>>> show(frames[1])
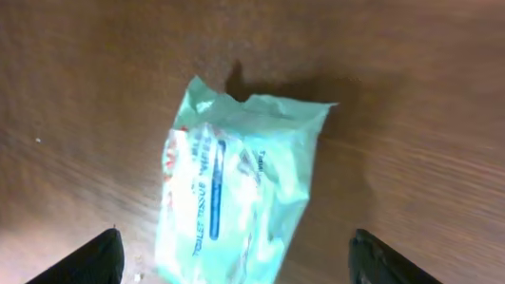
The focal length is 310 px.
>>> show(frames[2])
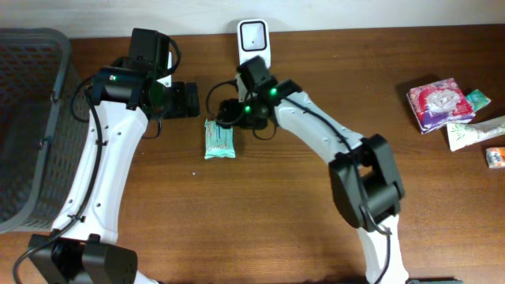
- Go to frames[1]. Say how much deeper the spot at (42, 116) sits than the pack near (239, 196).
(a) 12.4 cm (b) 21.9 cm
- a
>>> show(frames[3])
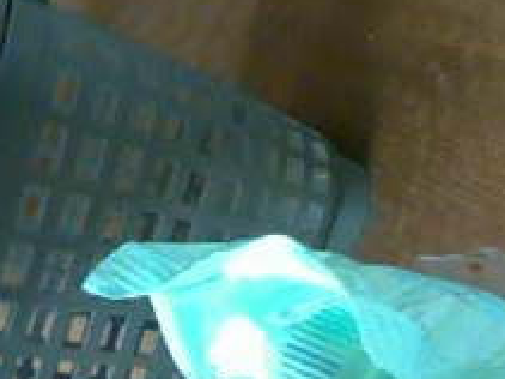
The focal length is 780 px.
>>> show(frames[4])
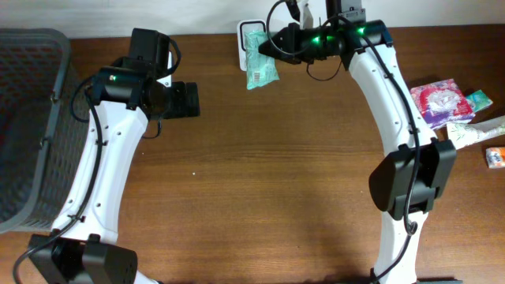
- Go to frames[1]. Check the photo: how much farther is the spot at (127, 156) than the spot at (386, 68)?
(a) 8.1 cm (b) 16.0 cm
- a
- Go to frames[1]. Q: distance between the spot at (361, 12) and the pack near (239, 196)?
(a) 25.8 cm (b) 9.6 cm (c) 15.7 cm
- b
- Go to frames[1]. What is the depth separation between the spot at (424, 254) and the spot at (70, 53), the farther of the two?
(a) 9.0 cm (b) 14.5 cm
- a
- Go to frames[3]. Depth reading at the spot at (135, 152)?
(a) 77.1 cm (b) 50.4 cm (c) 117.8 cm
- b
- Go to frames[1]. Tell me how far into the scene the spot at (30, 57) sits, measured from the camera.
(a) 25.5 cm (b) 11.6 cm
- a
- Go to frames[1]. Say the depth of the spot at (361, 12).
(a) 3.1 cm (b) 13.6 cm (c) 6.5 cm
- b
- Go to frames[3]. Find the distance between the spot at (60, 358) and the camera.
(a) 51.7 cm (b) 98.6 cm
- a
